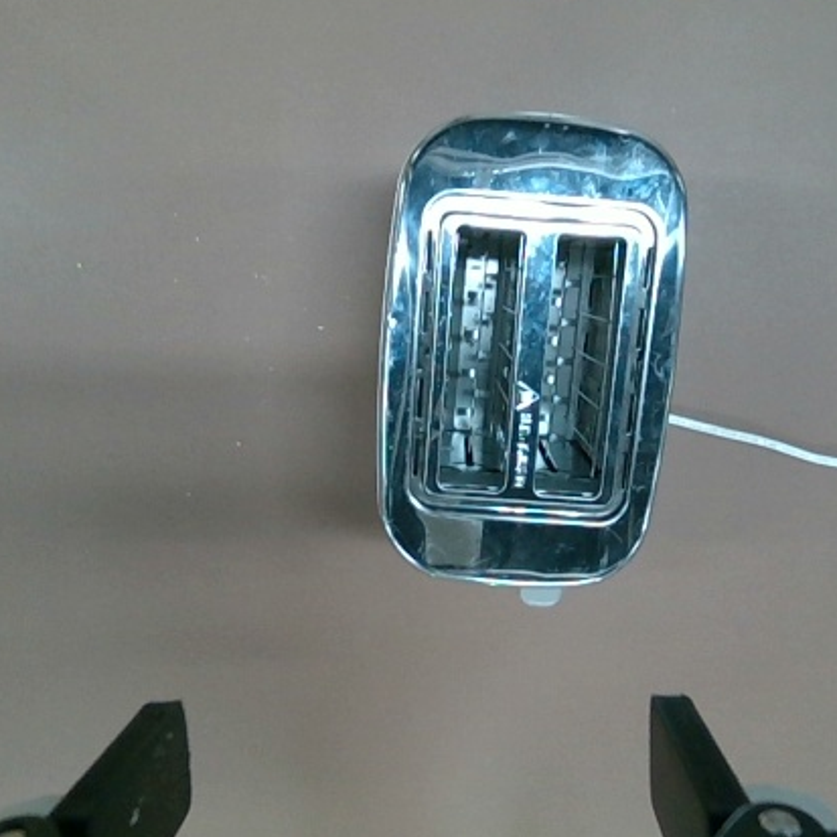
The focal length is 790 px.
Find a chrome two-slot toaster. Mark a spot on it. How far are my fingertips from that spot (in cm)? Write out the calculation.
Where the fingertips would meet: at (419, 712), depth ≈ 16.4 cm
Chrome two-slot toaster: at (534, 373), depth ≈ 41.6 cm
Ahead = object depth - fingertip depth = 41.6 - 16.4 = 25.2 cm
Right of the fingertips ≈ 4.4 cm
Down from the fingertips ≈ -8.8 cm
Total distance = sqrt(ahead^2 + right^2 + down^2) = sqrt(25.2^2 + 4.4^2 + (-8.8)^2) = 27.1 cm
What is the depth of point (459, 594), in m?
0.63
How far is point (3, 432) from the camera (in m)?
0.59
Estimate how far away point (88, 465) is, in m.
0.60
